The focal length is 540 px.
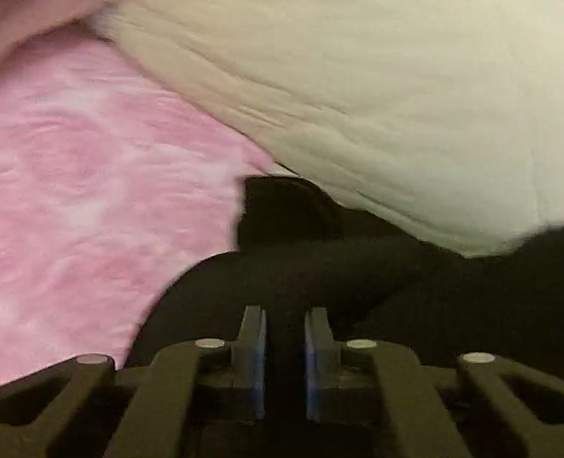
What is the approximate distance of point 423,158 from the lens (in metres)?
0.436

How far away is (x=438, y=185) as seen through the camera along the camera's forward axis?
43.5cm

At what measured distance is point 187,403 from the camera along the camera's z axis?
8.0 centimetres

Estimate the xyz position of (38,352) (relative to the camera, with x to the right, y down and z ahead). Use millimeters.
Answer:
(-177, 92, 363)

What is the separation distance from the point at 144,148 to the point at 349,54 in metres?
0.210

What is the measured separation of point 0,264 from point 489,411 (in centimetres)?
41.7

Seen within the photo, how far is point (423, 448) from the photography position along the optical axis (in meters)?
0.066

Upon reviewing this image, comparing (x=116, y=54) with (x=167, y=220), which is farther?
(x=116, y=54)

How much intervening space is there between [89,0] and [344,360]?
0.554 meters

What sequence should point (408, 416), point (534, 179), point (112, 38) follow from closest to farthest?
point (408, 416), point (534, 179), point (112, 38)

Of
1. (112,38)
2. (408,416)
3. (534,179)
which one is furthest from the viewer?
(112,38)

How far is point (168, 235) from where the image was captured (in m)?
0.447

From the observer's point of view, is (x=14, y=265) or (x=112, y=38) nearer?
(x=14, y=265)

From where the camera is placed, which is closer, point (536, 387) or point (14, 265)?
point (536, 387)

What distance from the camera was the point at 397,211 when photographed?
45.8 cm

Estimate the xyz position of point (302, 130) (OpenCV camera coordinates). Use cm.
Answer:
(1.9, -8.9, 48.3)

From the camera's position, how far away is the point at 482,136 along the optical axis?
0.410 metres

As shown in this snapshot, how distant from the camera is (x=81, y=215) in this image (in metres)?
0.445

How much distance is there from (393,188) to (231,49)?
19.8 cm

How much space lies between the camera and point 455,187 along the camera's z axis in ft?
1.410

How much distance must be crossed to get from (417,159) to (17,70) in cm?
43.1

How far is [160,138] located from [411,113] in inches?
9.33

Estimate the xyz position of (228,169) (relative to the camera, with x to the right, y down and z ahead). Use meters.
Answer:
(-0.049, -0.054, 0.494)
